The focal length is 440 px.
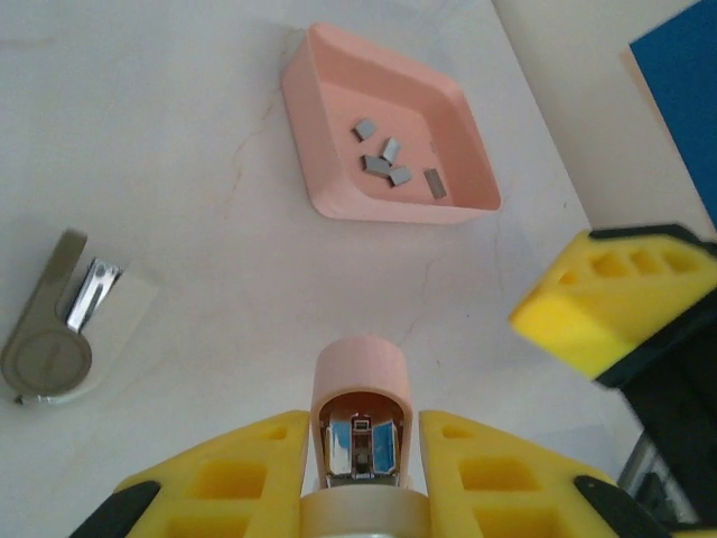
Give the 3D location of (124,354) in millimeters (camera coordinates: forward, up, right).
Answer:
(189, -37, -101)

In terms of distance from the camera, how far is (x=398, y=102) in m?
0.390

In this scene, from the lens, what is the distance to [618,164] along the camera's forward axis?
655 mm

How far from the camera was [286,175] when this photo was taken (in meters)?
0.284

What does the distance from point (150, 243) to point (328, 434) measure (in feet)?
0.534

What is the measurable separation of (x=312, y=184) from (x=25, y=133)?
14.9 centimetres

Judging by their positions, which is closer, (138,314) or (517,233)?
(138,314)

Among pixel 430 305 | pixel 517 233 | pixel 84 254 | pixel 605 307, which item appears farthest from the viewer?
pixel 517 233

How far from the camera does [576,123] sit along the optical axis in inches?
26.91

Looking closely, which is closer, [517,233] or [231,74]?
[231,74]

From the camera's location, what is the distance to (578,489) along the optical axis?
60mm

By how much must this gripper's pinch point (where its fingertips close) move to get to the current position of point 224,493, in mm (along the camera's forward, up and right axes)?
(-22, -2, -24)

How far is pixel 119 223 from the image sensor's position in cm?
20.6

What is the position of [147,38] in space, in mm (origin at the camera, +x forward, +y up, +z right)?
(249, 131, -121)

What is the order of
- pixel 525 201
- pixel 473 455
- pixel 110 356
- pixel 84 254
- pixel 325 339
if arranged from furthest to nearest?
pixel 525 201 > pixel 325 339 > pixel 84 254 > pixel 110 356 > pixel 473 455

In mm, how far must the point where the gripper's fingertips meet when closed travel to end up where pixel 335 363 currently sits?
16

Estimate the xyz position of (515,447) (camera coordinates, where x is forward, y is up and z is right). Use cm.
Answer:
(7.3, -3.0, 2.6)

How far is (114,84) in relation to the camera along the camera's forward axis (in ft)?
0.745

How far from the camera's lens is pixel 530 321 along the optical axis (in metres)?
0.131

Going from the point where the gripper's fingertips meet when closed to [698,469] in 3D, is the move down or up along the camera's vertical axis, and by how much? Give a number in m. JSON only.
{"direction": "down", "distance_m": 0.031}

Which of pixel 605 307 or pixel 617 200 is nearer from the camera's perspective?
pixel 605 307

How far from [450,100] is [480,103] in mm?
148

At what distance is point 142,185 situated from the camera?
0.219m

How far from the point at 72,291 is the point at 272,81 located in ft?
0.659

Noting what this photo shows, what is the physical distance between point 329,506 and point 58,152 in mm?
204

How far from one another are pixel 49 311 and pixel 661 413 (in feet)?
0.724

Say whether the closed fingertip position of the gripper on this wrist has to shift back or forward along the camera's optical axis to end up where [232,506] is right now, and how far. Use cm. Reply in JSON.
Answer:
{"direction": "back", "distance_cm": 3.5}
